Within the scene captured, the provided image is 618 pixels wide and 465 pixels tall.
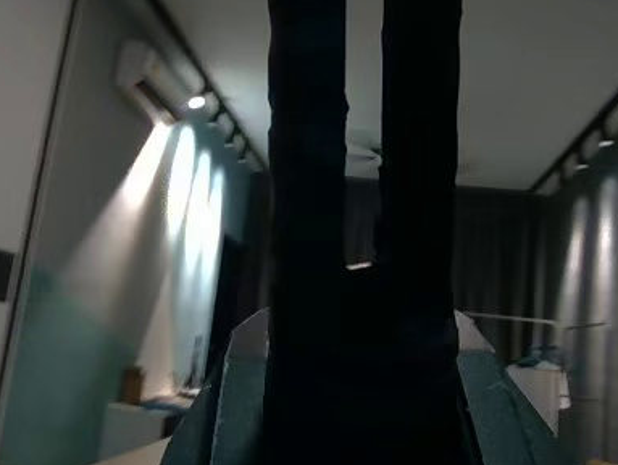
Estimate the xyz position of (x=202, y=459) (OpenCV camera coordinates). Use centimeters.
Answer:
(-1.2, 2.5, 7.1)

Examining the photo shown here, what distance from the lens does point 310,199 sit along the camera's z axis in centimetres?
6.9

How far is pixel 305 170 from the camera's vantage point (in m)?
0.068

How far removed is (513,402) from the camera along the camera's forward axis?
76mm

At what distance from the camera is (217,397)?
0.078 meters

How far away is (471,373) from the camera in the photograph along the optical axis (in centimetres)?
7.7

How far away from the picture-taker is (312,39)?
0.068 meters

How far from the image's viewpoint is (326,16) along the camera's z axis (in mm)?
68

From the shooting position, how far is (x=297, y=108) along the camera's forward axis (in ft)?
0.223

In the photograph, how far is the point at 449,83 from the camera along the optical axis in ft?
0.238
